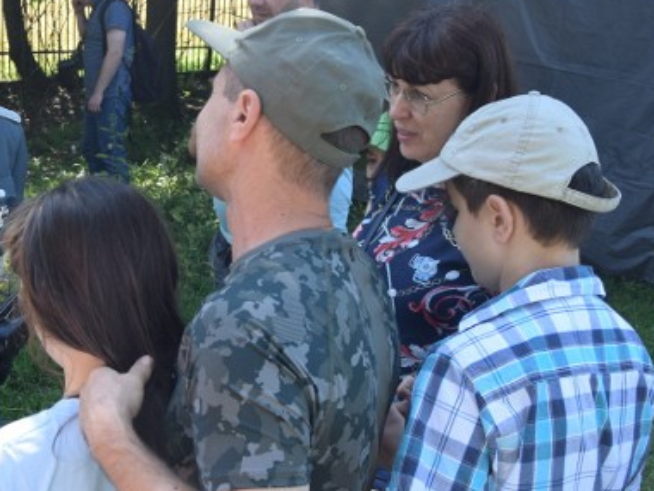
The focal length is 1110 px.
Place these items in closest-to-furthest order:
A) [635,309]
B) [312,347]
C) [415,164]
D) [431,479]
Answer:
[312,347] < [431,479] < [415,164] < [635,309]

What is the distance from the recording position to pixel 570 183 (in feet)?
5.74

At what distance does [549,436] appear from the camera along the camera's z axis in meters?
1.65

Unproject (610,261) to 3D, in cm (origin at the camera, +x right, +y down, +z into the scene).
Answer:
(162, 9, 677)

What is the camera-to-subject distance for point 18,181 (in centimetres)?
297

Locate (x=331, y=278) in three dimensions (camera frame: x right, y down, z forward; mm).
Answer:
(4, 42, 1449)

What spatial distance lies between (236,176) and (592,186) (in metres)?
0.60

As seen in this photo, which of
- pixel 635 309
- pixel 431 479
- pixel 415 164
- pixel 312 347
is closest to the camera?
pixel 312 347

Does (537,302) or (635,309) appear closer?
(537,302)

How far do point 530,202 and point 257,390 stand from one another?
0.64 metres

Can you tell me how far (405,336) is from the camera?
230 cm

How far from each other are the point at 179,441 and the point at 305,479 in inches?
7.4

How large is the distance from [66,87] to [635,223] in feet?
21.9

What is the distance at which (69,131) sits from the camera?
10226 millimetres

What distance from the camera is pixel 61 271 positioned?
1.55 m

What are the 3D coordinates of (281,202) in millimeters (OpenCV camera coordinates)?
(-62, -57, 1490)

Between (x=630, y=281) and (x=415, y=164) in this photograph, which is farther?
(x=630, y=281)

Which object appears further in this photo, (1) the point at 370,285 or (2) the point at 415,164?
(2) the point at 415,164

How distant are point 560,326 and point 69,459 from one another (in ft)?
2.42

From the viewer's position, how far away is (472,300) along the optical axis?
2229 millimetres

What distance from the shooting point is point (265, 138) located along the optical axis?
57.7 inches

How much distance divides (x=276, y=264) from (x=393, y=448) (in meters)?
0.52

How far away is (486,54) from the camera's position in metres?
2.47
